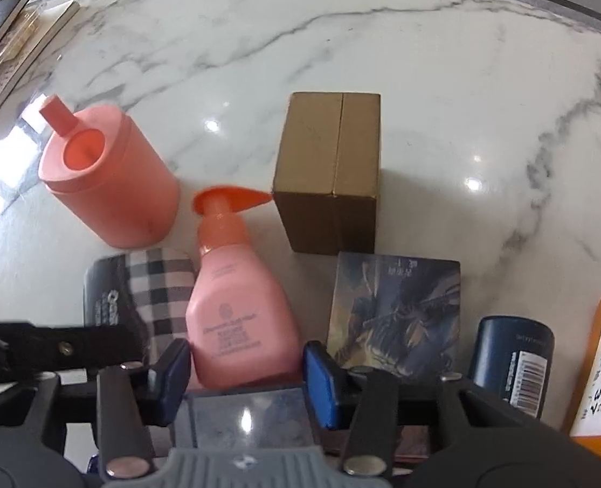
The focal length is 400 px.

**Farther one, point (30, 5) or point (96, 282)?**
Point (30, 5).

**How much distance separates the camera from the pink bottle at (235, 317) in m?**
0.156 meters.

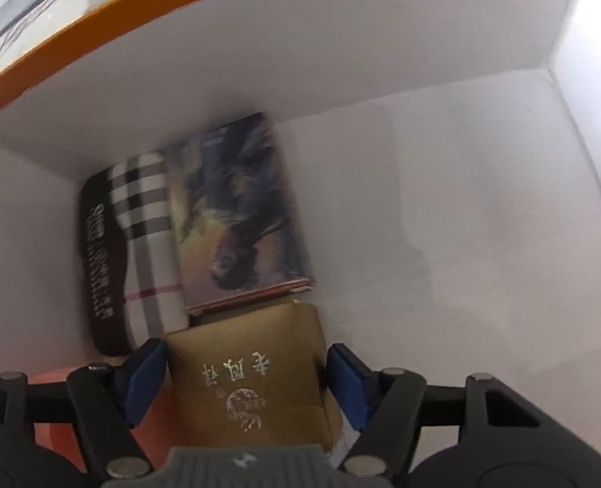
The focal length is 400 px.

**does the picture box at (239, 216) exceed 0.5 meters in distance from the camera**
No.

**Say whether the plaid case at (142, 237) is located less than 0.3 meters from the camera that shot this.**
Yes.

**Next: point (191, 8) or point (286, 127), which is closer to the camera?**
Point (191, 8).

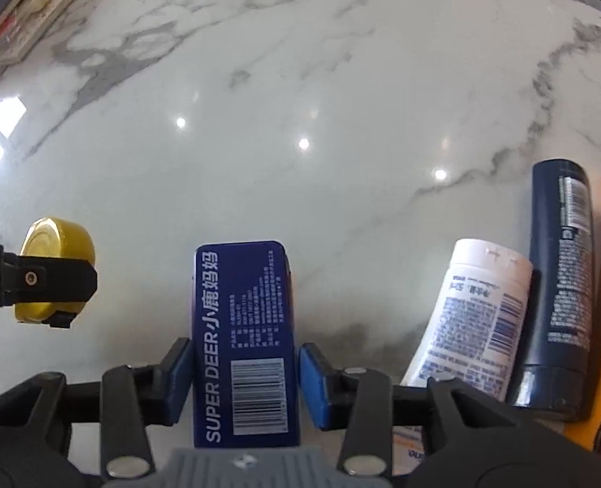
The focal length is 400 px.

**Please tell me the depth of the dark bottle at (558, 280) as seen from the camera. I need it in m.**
0.165 meters.

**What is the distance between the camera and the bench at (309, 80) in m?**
0.270 meters.

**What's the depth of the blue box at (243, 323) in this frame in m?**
0.142 meters.

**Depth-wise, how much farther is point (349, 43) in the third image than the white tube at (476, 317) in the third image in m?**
0.124 meters.

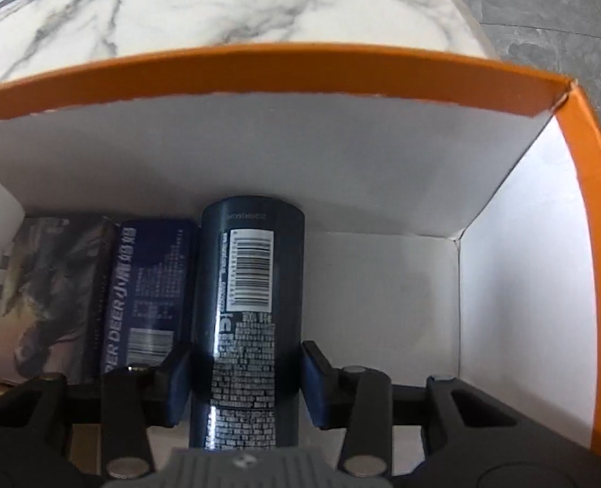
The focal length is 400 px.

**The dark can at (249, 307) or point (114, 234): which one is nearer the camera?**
The dark can at (249, 307).

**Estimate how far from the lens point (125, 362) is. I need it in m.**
0.161 meters.

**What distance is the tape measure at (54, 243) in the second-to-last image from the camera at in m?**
0.157 meters.

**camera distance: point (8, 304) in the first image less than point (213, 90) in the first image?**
Yes.

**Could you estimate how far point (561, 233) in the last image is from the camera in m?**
0.094 meters.

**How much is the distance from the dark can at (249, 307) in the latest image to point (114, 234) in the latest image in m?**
0.092 meters.

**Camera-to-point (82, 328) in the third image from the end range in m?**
0.207 meters.

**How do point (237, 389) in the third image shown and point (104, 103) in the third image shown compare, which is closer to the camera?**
Point (237, 389) in the third image shown.

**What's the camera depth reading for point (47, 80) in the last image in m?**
0.091 meters.

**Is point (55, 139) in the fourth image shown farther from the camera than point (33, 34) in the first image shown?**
No.

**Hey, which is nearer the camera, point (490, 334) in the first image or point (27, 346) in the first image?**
Point (27, 346) in the first image.

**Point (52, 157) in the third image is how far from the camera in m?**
0.262 meters.

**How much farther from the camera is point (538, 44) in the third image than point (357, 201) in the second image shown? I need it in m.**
0.072 meters.

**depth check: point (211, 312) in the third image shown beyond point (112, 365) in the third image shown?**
No.

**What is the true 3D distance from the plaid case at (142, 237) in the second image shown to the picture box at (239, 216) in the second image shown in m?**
0.056 meters.

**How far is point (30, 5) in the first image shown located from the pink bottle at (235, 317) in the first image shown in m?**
0.540 meters.

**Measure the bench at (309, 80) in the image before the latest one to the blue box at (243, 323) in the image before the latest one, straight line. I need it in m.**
0.195 meters.

